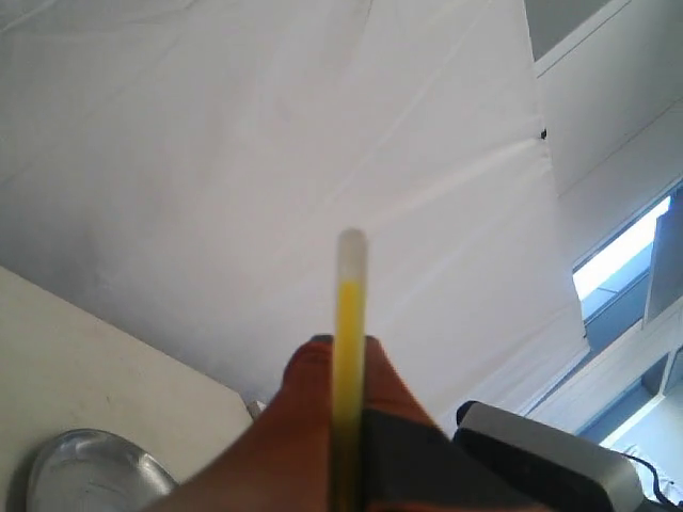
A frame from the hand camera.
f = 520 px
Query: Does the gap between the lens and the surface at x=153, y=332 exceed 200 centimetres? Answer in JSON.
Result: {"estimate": false}
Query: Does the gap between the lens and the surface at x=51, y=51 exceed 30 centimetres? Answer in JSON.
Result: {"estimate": true}
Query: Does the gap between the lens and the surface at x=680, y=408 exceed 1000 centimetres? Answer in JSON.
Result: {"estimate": false}
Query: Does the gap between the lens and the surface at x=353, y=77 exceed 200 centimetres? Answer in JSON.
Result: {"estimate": false}
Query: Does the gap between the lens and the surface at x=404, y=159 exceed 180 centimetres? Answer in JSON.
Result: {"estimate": false}
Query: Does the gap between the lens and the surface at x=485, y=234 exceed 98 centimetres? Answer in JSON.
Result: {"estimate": true}
